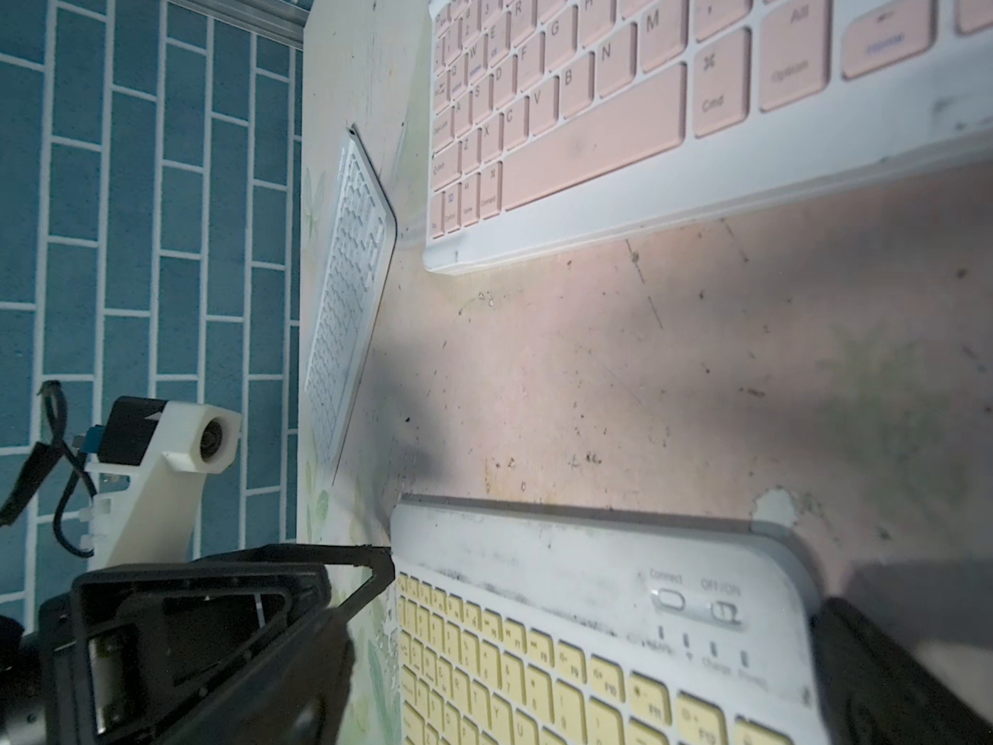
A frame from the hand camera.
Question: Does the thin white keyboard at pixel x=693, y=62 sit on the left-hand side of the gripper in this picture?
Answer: No

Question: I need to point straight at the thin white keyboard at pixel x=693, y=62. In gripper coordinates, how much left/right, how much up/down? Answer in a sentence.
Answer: In the gripper frame, pointing the fingers straight at the thin white keyboard at pixel x=693, y=62 calls for a shift of 29 millimetres right and 94 millimetres up.

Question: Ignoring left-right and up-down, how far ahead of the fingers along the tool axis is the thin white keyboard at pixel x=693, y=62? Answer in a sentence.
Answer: Moving straight along its axis, the tool tip reaches the level of the thin white keyboard at pixel x=693, y=62 after 70 millimetres.

